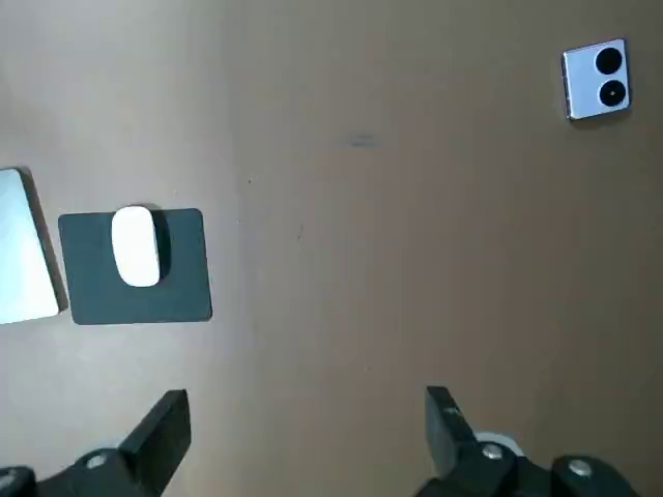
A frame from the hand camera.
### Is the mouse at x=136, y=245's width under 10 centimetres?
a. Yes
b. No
a.

